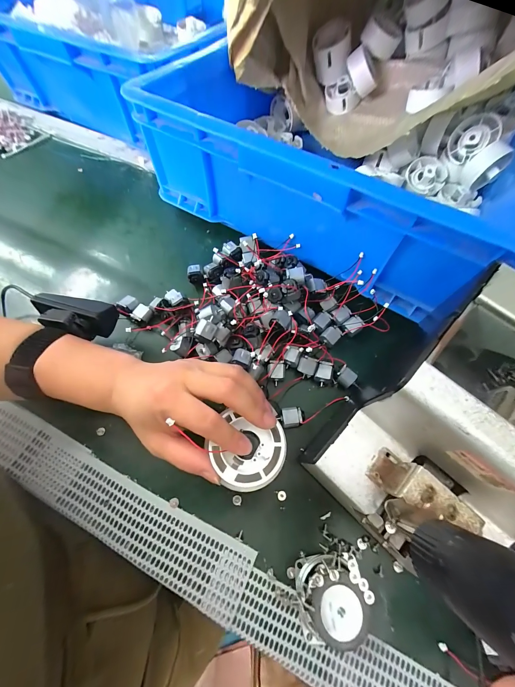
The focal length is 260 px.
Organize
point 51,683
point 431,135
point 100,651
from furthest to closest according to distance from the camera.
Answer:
point 431,135 → point 100,651 → point 51,683

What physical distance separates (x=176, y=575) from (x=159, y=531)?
0.117 feet

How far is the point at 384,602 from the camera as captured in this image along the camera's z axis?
0.725 feet

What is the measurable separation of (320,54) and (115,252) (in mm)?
406

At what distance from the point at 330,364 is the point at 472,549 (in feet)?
0.61

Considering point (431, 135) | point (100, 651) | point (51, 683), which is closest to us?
point (51, 683)

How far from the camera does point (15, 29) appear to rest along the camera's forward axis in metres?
0.36

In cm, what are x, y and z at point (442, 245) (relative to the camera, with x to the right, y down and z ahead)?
(15.0, -8.0, 21.5)

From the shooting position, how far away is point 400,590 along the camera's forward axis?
0.736 ft

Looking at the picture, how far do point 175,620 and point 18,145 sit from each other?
70.2 cm

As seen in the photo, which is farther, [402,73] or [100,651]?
[402,73]

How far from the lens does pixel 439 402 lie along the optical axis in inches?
5.59

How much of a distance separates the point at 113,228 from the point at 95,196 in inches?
2.84

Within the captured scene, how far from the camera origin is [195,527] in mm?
240

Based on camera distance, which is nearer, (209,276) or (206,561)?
(206,561)

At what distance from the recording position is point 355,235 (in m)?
0.27

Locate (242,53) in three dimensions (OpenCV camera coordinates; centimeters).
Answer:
(-1.8, -34.7, 31.6)

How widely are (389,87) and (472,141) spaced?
0.16 m

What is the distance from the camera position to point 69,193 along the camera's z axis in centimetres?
41.4

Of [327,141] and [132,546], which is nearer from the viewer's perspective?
[132,546]

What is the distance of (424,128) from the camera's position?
1.174 feet

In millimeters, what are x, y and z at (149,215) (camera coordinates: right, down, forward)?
(-158, -187, 386)

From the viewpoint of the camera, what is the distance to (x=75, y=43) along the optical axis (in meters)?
0.33
